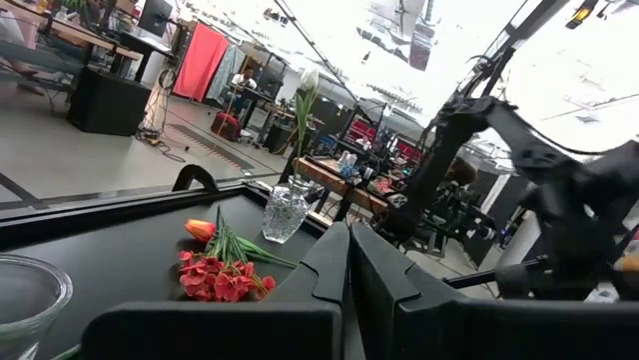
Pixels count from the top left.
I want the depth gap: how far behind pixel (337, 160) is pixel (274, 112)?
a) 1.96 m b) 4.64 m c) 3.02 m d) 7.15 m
c) 3.02 m

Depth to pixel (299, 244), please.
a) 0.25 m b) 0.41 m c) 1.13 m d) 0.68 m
d) 0.68 m

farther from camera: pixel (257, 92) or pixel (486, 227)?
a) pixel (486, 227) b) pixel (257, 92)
b) pixel (257, 92)

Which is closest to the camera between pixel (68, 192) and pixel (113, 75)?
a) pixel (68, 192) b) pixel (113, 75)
a) pixel (68, 192)

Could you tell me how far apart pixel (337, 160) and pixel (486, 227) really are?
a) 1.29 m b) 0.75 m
a) 1.29 m

